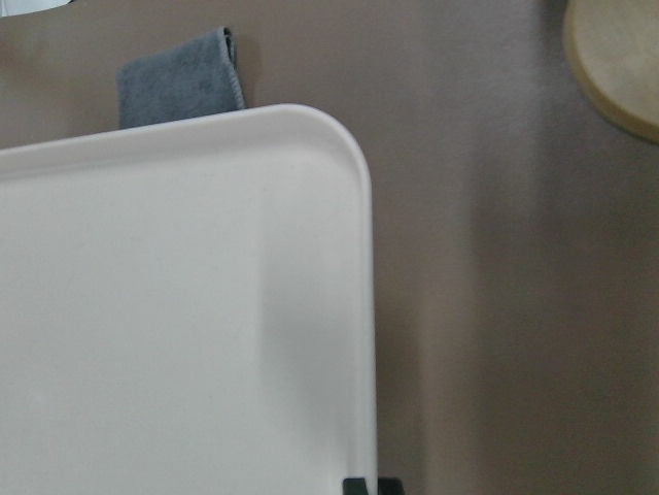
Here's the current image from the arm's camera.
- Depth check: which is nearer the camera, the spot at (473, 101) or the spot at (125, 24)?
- the spot at (473, 101)
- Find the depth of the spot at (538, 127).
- 11.5 in
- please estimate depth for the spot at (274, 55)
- 14.4 in
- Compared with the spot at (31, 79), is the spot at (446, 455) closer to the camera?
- yes
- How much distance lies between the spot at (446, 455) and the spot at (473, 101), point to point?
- 8.7 in
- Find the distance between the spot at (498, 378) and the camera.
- 11.1 in
